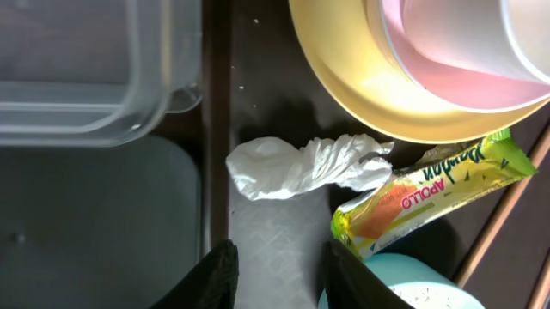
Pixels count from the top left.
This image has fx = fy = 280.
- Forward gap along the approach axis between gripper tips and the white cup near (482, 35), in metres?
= 0.034
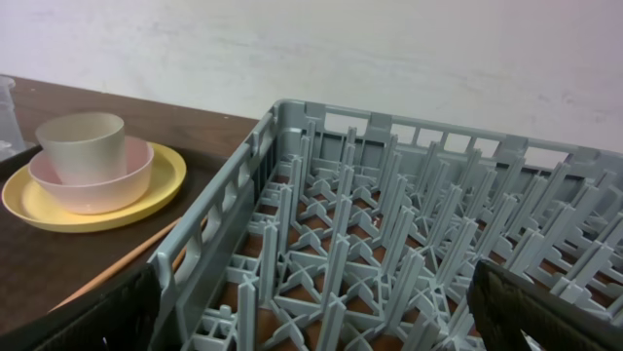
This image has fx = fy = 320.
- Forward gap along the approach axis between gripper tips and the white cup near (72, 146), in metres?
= 0.203
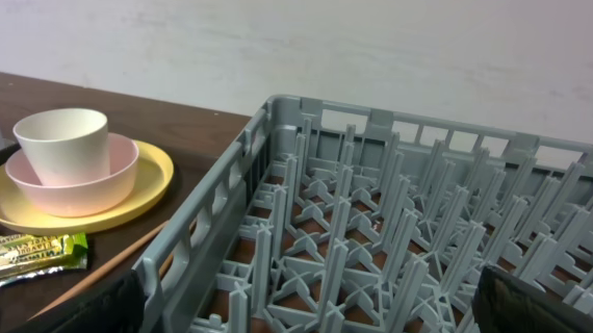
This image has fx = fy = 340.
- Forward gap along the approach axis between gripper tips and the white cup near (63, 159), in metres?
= 0.209
